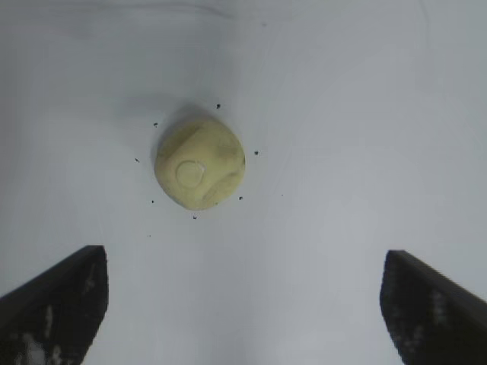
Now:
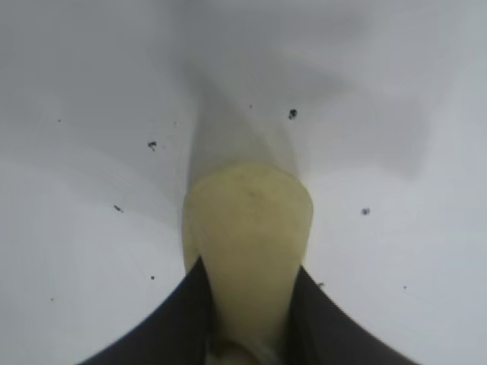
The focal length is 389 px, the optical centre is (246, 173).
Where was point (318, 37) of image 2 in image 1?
[227, 76]
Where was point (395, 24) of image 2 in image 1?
[257, 70]
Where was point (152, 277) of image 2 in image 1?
[153, 203]
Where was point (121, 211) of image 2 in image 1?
[139, 162]
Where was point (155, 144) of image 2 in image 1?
[157, 125]
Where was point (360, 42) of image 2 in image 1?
[244, 78]
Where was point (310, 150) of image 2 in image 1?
[228, 125]
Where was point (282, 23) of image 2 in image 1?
[212, 71]
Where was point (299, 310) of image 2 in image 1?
on the gripper
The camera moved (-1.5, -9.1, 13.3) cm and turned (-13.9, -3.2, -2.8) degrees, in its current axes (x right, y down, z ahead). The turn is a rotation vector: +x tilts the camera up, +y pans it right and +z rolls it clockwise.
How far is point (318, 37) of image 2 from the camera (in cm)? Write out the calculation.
In image 1: (227, 76)
Lens distortion: small
Corrected for the turn = (227, 76) rotated by (13.9, 3.2, 2.8) degrees = (256, -33)
Disparity in y = -33 - 37 = -70 px
Pixels from centre = -33 - 173 = -206 px
Depth = (focal length × move down - pixels from centre × move ahead) / disparity = (389 × (-9.1) - (-206) × 13.3) / (-70) = (-3539.9 - (-2739.8)) / (-70) = -800.1 / (-70) = 11.4 cm
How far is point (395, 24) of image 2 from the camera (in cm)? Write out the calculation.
In image 1: (257, 70)
Lens distortion: small
Corrected for the turn = (257, 70) rotated by (13.9, 3.2, 2.8) degrees = (289, -40)
Disparity in x = 289 - 395 = -106 px
Pixels from centre = 289 - 246 = 43 px
Depth = (focal length × move right - pixels from centre × move ahead) / disparity = (389 × (-1.5) - 43 × 13.3) / (-106) = (-583.5 - 571.9) / (-106) = -1155.4 / (-106) = 10.9 cm
